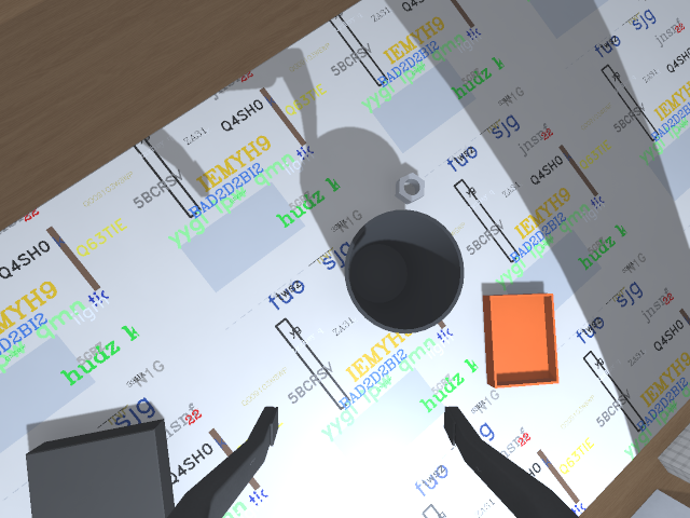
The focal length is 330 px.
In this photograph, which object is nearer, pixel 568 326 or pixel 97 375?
pixel 97 375

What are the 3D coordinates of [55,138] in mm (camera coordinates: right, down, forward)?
(-907, -377, 1040)

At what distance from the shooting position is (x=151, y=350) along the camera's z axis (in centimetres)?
30.0

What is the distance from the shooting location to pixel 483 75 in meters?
0.362

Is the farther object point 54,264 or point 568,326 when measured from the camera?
point 568,326

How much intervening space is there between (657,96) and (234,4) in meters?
1.262

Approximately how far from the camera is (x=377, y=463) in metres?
0.320

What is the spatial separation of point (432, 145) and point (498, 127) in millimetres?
79

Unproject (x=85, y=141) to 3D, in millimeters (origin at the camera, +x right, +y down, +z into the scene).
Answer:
(-821, -370, 1051)

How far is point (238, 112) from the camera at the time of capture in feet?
1.062

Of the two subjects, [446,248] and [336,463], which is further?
[336,463]

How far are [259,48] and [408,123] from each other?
1.054 m

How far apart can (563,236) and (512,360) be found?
14.6cm

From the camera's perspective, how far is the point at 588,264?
1.194 ft

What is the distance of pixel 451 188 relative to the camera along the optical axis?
348mm

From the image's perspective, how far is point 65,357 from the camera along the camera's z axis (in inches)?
11.41

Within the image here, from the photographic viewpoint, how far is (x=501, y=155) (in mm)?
358

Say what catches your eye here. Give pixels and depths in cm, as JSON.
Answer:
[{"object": "nut", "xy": [415, 182], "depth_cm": 33.5}, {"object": "tray", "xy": [520, 340], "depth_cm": 34.4}, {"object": "cup", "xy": [404, 271], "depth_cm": 33.2}]
